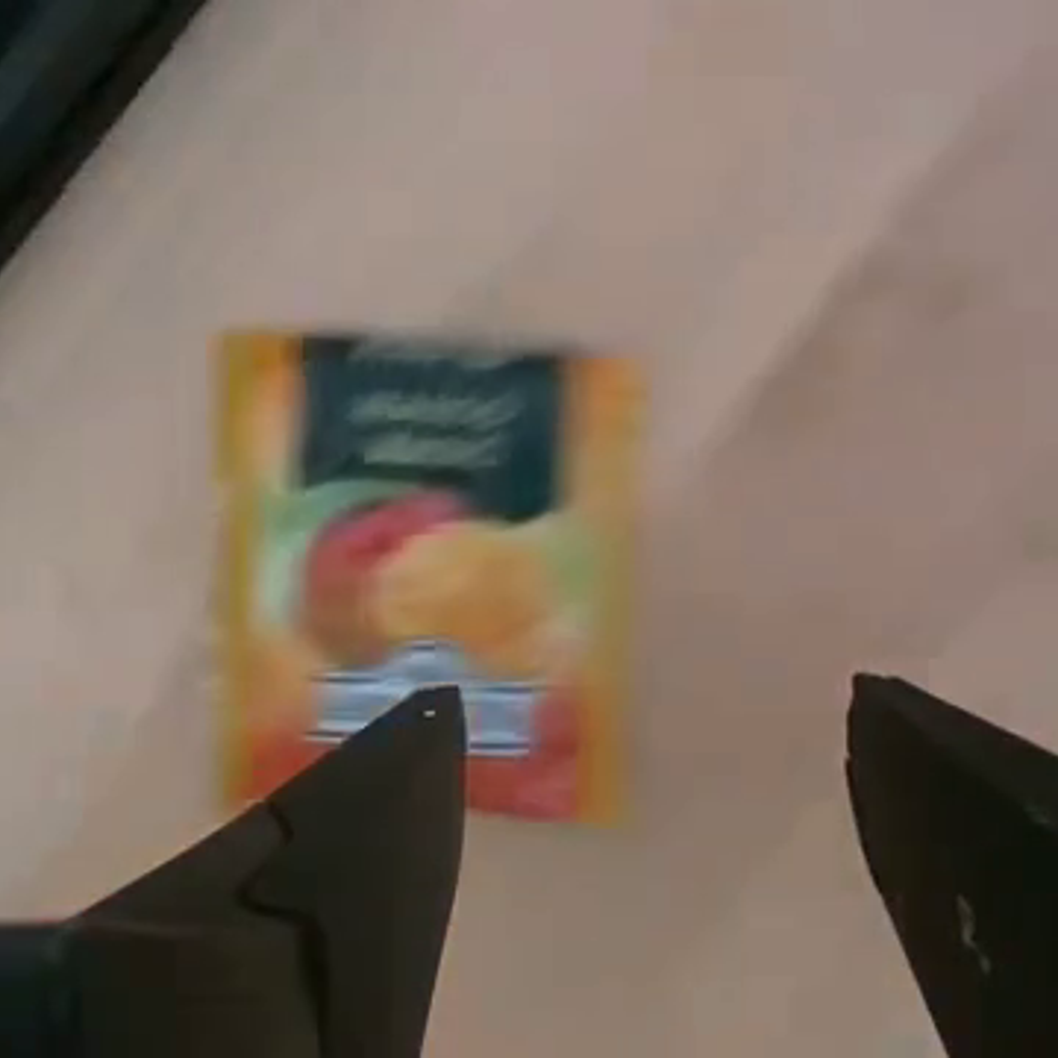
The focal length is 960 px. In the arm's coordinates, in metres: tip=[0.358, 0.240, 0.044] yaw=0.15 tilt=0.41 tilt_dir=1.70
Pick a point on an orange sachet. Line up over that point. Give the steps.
Orange sachet: at (427, 559)
Where the gripper would land: (624, 678)
Error right in the picture ≈ -0.030 m
Error up in the picture ≈ 0.018 m
Picture right, in the arm's axes = (cos(yaw), sin(yaw)) = (cos(0.15), sin(0.15)) = (0.989, 0.149)
Picture up, in the arm's axes = (-sin(yaw), cos(yaw)) = (-0.149, 0.989)
Move = error right × picture right + error up × picture up = -0.030 × (0.989, 0.149) + 0.018 × (-0.149, 0.989) = (-0.032, 0.013) m
Target = tip + move = (0.358, 0.240) + (-0.032, 0.013) = (0.326, 0.253) m
Length of the move = √((-0.032)² + 0.013²) = 0.035 m
Lined up before the move (within 0.02 m)? 0.035 ≥ 0.02, so no
